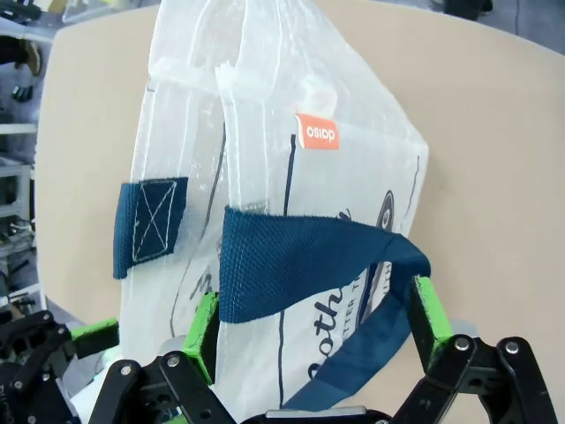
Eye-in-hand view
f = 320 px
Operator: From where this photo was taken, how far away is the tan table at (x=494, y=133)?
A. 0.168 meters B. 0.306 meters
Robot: B
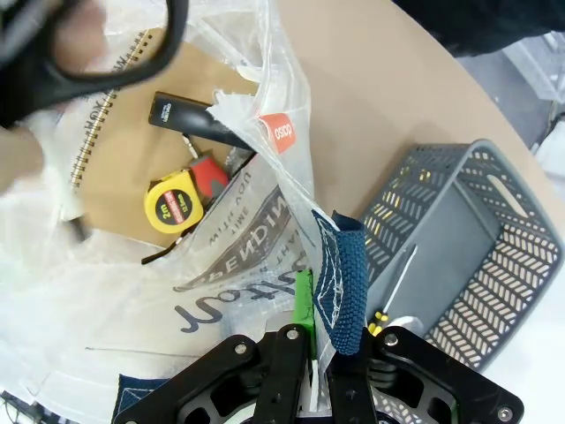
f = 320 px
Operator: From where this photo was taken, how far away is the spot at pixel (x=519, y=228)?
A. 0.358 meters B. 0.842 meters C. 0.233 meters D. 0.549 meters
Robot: A
